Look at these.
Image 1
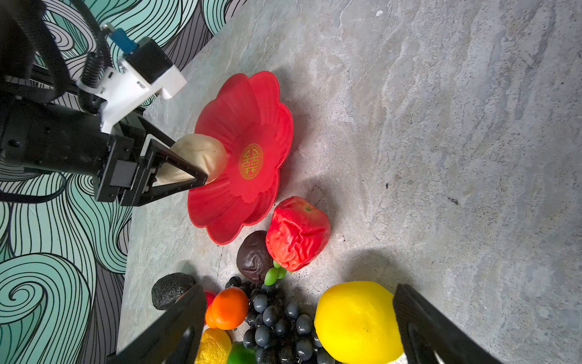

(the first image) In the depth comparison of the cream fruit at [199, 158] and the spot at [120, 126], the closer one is the spot at [120, 126].
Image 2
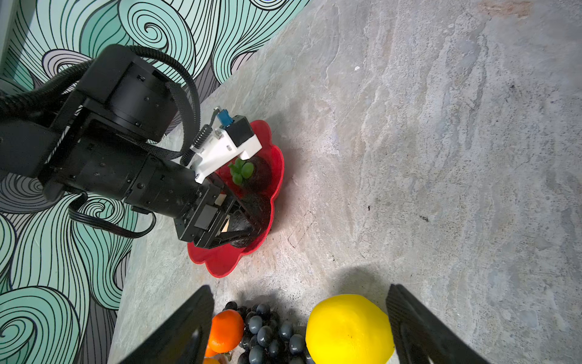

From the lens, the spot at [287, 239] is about 31.1 centimeters away.
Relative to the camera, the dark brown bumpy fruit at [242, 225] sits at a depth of 27.7 centimeters.
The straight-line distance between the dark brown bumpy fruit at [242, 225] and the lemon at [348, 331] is 16.8 centimeters.
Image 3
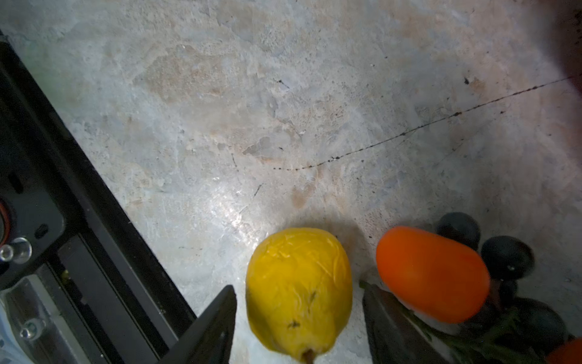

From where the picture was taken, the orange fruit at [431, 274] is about 8.0 centimeters away.
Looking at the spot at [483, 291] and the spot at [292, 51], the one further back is the spot at [292, 51].
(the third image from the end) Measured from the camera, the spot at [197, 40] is 56.2 centimeters away.
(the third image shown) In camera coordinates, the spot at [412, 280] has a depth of 8.2 centimeters.
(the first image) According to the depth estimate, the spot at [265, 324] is 22.3 centimeters from the camera.
